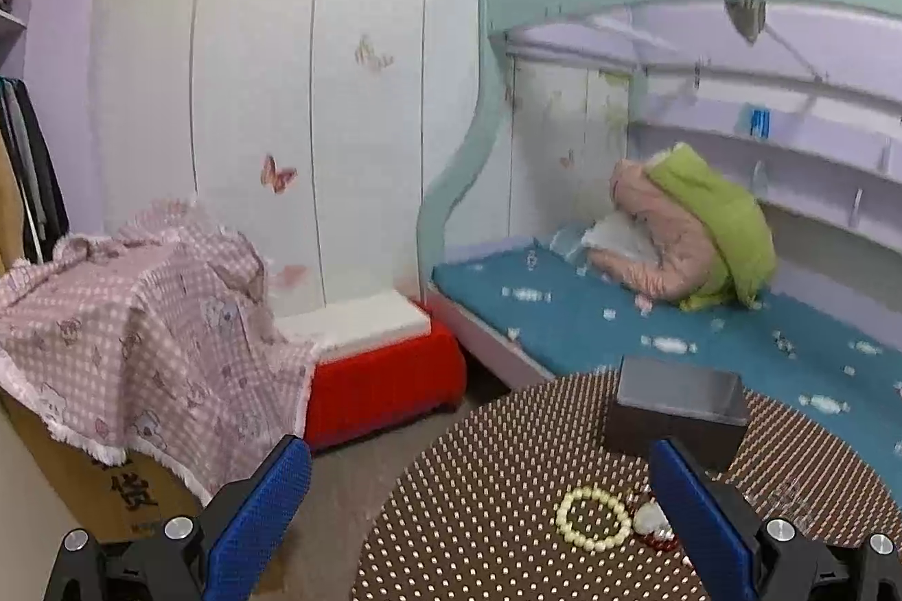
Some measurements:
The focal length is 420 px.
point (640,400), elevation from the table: 3 in.
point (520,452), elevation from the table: 0 in.
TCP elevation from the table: 9 in.
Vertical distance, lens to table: 12 in.
